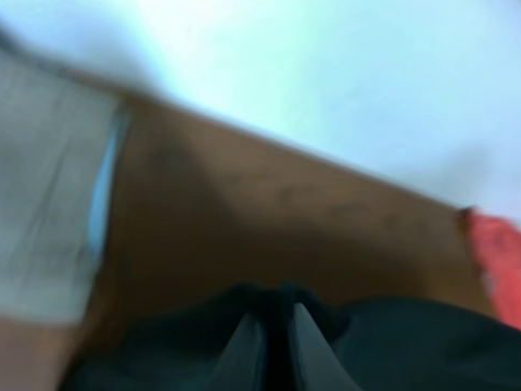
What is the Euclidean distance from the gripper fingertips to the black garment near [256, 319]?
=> 15 millimetres
